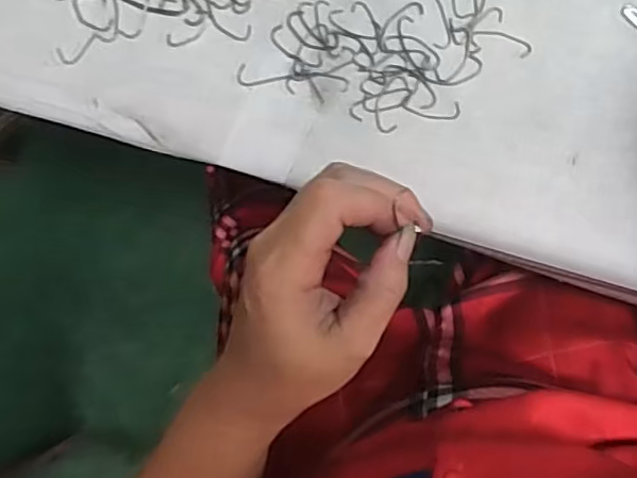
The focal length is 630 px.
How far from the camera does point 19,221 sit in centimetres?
145.0

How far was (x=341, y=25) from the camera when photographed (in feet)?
1.326

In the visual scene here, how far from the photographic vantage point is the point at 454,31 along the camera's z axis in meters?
0.387

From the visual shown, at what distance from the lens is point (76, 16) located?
1.459ft

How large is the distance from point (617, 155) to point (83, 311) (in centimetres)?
132.7

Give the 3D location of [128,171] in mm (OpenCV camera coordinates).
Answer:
(-384, -156, 1498)

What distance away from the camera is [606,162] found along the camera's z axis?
36.6 cm

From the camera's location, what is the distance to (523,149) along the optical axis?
378 mm

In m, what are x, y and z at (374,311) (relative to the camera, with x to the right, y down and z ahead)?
(0.027, 0.030, 0.280)

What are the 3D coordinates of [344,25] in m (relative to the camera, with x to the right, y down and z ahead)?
(0.018, -0.139, 0.404)

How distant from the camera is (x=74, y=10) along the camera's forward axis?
0.445 meters

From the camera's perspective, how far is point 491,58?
1.254 ft

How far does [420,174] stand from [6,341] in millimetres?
1258

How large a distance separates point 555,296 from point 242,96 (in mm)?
276

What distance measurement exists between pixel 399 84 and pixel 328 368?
0.642ft

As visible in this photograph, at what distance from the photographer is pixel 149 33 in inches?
17.15

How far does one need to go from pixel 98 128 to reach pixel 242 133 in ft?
0.306

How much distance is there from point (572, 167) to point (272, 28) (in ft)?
0.700
